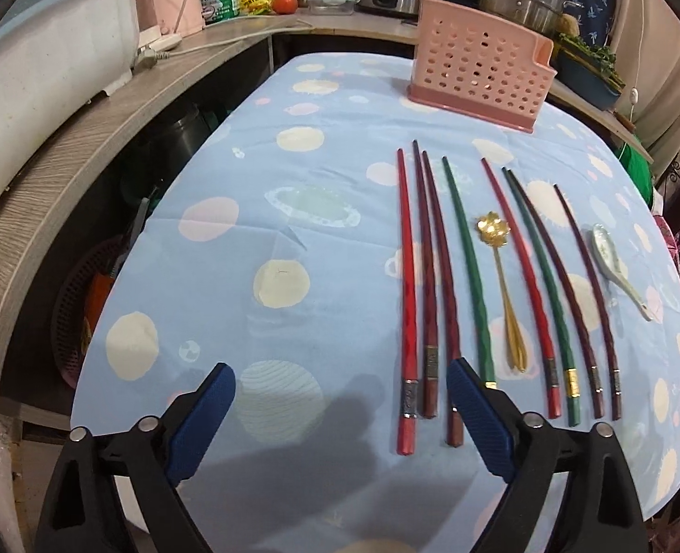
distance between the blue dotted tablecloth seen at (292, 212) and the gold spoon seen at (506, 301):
6in
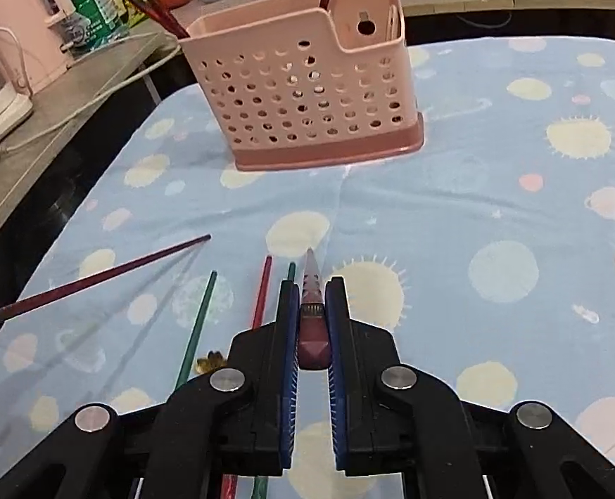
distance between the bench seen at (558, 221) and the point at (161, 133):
19in
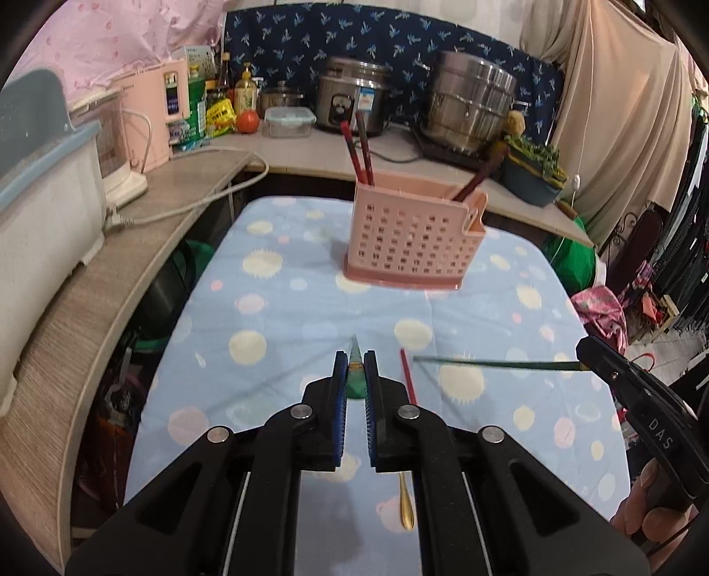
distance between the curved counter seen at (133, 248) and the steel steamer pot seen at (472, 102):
33in
